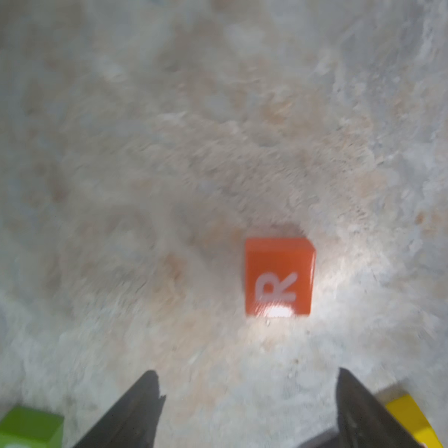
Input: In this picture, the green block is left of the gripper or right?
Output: left
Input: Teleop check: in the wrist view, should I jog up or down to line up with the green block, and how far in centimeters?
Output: down 6.1
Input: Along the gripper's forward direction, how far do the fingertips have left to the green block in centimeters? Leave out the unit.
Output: 1.5
